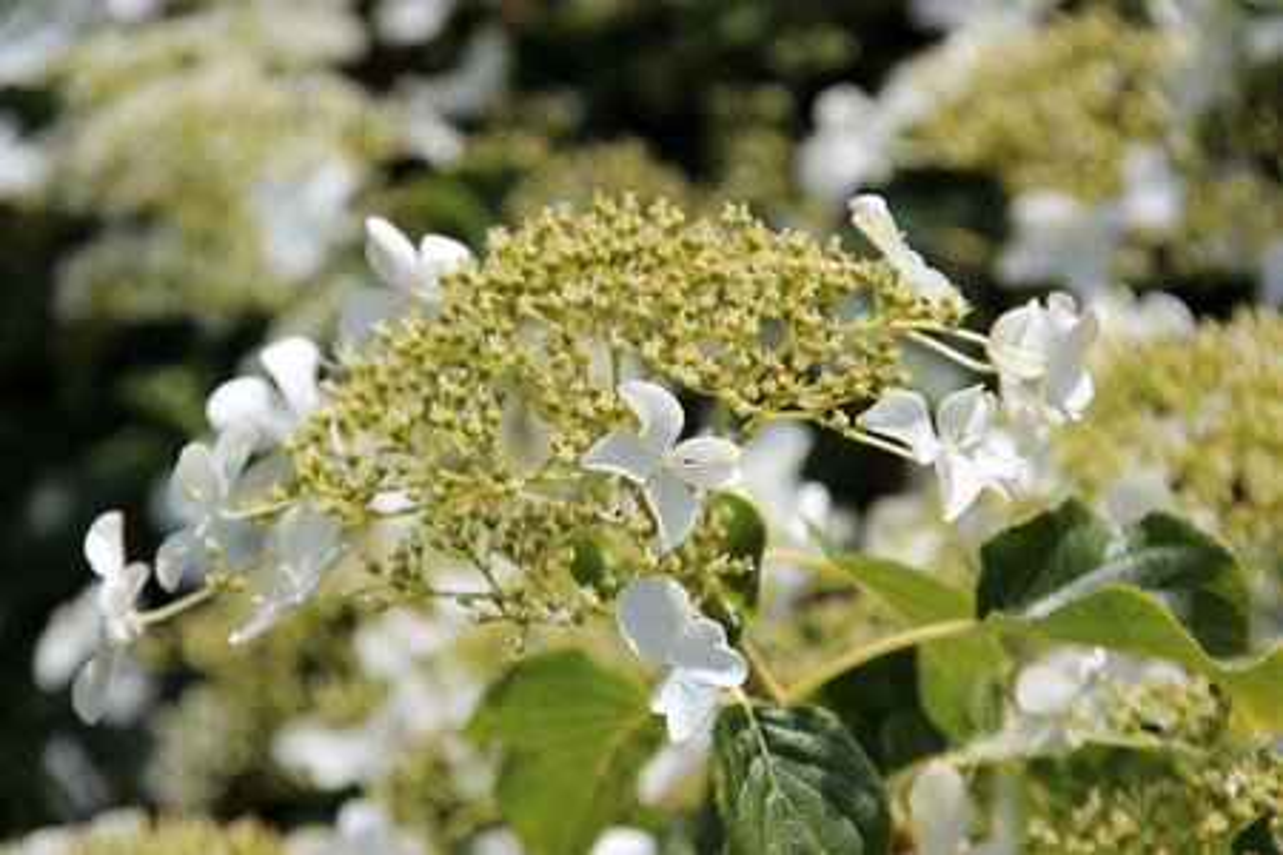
What is the depth value of the green leaf located at <1119, 560>?
(1) 1.076 m (2) 0.721 m
=> 2
Give the 3D distance separating the white sterile floret located at <109, 611> and the green leaf located at <1119, 560>.
(1) 0.124 m (2) 0.186 m (3) 0.083 m (4) 0.055 m
=> 2
What length does the white sterile floret located at <109, 611> have?
(1) 0.086 m (2) 0.058 m (3) 0.026 m (4) 0.039 m
=> 4
